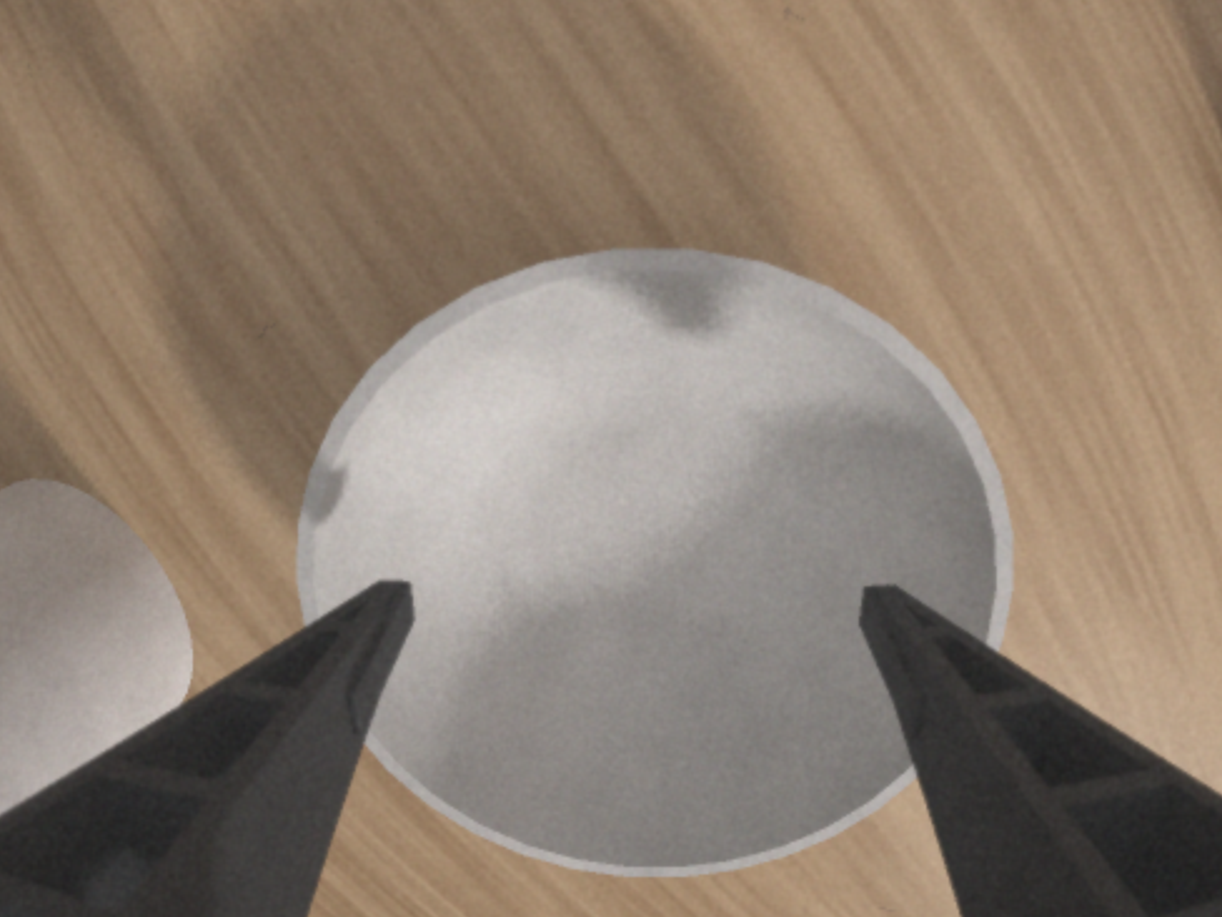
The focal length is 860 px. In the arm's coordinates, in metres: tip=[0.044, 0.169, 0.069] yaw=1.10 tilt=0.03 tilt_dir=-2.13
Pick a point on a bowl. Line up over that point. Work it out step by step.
Bowl: at (652, 554)
Where the gripper would land: (642, 515)
Error right in the picture ≈ 0.001 m
Error up in the picture ≈ -0.009 m
Picture right, in the arm's axes = (cos(yaw), sin(yaw)) = (cos(1.10), sin(1.10)) = (0.454, 0.891)
Picture up, in the arm's axes = (-sin(yaw), cos(yaw)) = (-0.891, 0.454)
Move = error right × picture right + error up × picture up = 0.001 × (0.454, 0.891) + (-0.009) × (-0.891, 0.454) = (0.008, -0.003) m
Goal = tip + move = (0.044, 0.169) + (0.008, -0.003) = (0.052, 0.166) m
Length of the move = √(0.008² + (-0.003)²) = 0.009 m
Lined up before the move (within 0.02 m)? 0.009 < 0.02, so yes
